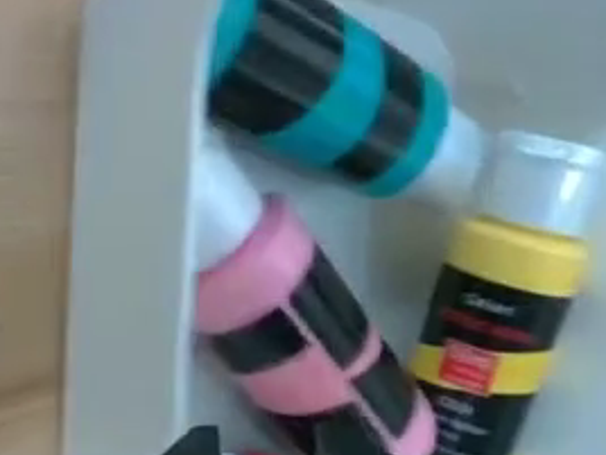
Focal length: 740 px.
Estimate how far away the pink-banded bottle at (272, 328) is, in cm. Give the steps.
Physical size ≈ 3.1 cm
Endpoints: (225, 363), (340, 279)
Size in pixels = √((340 − 225)² + (363 − 279)²) = 142 px
Distance from the camera = focal length × physical size / size in pixels = 740 × 3.1 / 142 = 16.2 cm
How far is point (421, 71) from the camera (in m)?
0.170
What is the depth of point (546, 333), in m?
0.186
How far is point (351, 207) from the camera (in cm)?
19.2
